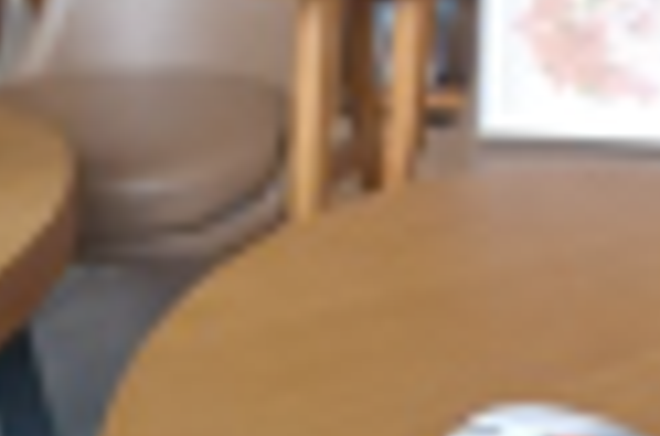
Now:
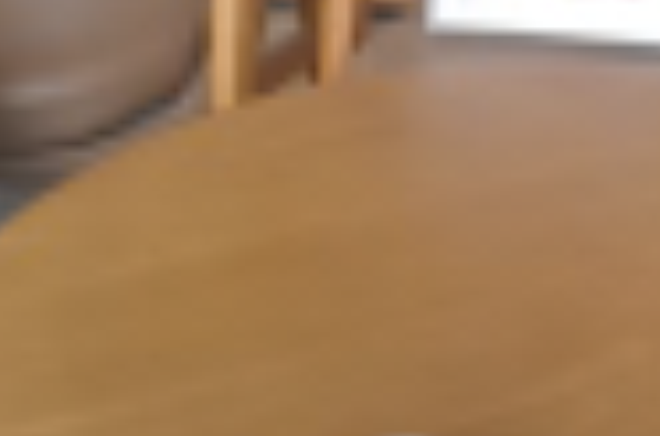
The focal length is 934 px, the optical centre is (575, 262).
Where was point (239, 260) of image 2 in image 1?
[386, 303]
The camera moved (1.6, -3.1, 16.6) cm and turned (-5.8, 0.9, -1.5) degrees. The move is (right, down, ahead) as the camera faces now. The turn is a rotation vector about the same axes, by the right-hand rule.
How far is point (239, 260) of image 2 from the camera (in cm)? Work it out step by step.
Match in image 1: (386, 303)
Lens distortion: too large to triangulate
Estimated depth ≈ 34.0 cm
